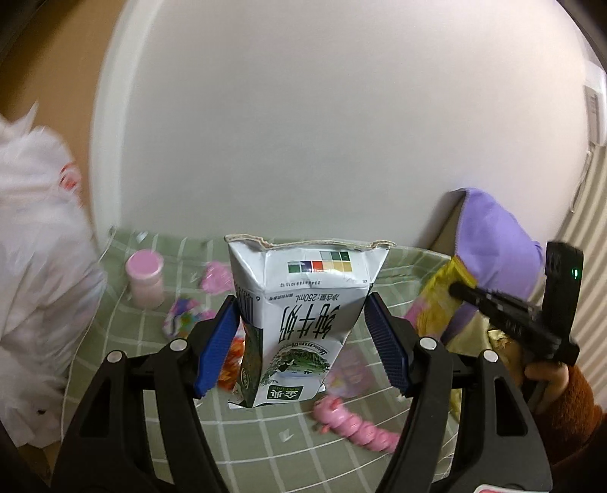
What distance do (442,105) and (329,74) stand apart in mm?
208

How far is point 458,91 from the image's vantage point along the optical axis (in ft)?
0.863

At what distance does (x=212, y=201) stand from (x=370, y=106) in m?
0.259

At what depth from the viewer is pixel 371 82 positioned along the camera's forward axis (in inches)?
9.67

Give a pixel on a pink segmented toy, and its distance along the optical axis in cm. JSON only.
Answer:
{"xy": [353, 429], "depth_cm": 21.3}

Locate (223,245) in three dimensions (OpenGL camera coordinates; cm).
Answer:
(-11.5, 0.1, -34.7)

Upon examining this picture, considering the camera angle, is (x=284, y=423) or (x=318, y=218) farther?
(x=318, y=218)

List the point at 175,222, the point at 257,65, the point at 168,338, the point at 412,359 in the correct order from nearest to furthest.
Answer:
the point at 412,359 → the point at 257,65 → the point at 168,338 → the point at 175,222

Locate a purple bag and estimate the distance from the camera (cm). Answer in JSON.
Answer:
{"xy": [489, 247], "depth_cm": 37.8}

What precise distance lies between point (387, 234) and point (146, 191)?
0.416 meters

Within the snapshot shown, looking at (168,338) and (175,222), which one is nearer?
(168,338)

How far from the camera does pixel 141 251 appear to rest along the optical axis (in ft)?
0.867

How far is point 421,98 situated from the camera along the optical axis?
10.54 inches

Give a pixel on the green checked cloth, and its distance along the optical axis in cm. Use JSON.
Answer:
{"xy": [266, 436], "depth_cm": 20.1}

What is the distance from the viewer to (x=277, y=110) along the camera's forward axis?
0.820ft

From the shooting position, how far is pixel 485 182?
1.320 ft

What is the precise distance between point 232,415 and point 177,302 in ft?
0.529

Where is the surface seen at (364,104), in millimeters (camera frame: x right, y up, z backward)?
(91, 193, -264)

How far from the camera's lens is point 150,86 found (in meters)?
0.183

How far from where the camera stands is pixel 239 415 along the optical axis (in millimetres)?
213
